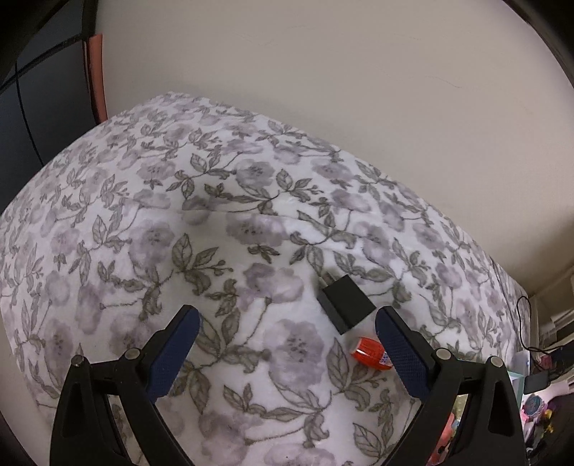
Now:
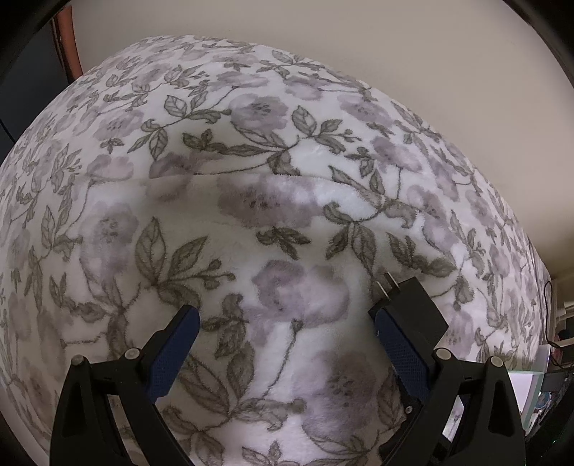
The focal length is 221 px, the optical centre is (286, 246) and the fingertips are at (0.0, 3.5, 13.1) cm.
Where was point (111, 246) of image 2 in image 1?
[155, 246]
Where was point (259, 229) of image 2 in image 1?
[249, 245]
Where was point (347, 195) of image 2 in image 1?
[305, 227]
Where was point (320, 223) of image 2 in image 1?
[287, 244]
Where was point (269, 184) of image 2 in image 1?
[257, 220]
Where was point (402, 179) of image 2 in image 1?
[351, 217]
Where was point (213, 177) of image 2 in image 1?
[224, 213]
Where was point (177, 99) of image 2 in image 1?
[199, 158]
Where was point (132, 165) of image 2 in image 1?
[169, 199]
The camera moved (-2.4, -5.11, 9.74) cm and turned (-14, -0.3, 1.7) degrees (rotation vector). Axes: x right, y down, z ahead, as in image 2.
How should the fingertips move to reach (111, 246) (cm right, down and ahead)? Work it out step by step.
Same point in image 1: (155, 246)
Lens distortion: large, but it mostly cancels out here
Corrected for the turn = (155, 246) rotated by (14, 0.3, -1.7) degrees = (152, 195)
Parallax in y = 195 - 246 = -51 px
Pixels from centre = 195 - 246 = -51 px
Depth = (focal length * move down - pixels from centre * move ahead) / parallax = (221 * (-5.11) - (-51) * 9.74) / (-51) = (-1129.31 - (-496.74)) / (-51) = -632.57 / (-51) = 12.4 cm
Right of the camera: about -12.7 cm
Down from the camera: about 0.0 cm
From the fingertips = (right, down, depth) - fingertips = (-12.7, 0.0, 12.4) - (0.0, 3.5, 13.1) = (-12.7, -3.5, -0.7) cm
Between the fingers? no
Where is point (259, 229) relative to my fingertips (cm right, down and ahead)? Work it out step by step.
Same point in image 1: (249, 245)
Lens distortion: small
Corrected for the turn = (249, 245) rotated by (14, 0.3, -1.7) degrees = (248, 191)
Parallax in y = 191 - 229 = -38 px
Pixels from centre = 191 - 246 = -55 px
Depth = (focal length * move down - pixels from centre * move ahead) / parallax = (221 * (-5.11) - (-55) * 9.74) / (-38) = (-1129.31 - (-535.7)) / (-38) = -593.61 / (-38) = 15.6 cm
Right of the camera = (x - centre x) * depth / focal length = (259 - 286) * 15.6 / 221 = -1.9 cm
Down from the camera = (y - centre y) * depth / focal length = (229 - 246) * 15.6 / 221 = -1.2 cm
From the fingertips = (right, down, depth) - fingertips = (-1.9, -1.2, 15.6) - (0.0, 3.5, 13.1) = (-1.9, -4.7, 2.5) cm
Between the fingers? no
